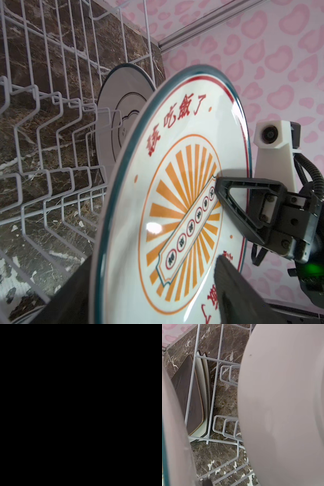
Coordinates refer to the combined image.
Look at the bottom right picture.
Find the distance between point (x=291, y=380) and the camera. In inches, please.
roughly 5.3 inches
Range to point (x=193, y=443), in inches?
roughly 19.0 inches
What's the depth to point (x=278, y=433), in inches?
roughly 5.1 inches
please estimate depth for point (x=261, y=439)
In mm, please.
roughly 130 millimeters
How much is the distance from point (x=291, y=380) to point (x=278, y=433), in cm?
roughly 3.5 centimeters
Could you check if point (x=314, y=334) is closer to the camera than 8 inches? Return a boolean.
true
